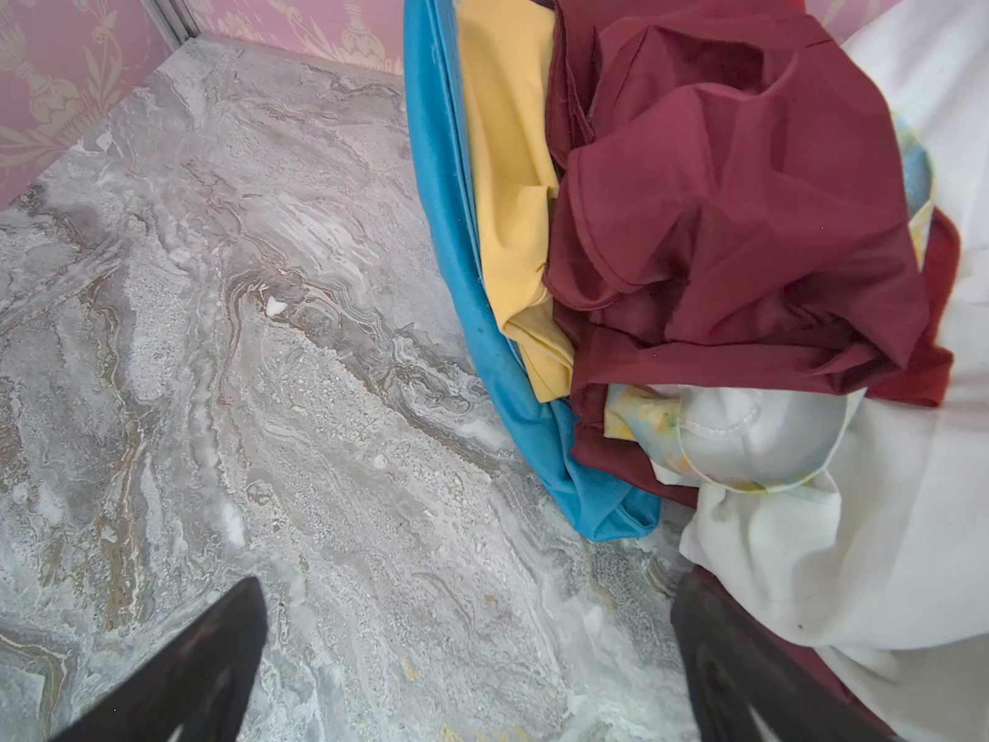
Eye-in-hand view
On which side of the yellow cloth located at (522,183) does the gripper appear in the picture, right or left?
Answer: left
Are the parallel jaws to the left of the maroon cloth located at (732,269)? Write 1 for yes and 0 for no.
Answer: 1
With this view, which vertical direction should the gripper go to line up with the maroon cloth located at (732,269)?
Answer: up
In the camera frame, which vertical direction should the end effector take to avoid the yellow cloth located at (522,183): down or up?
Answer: down
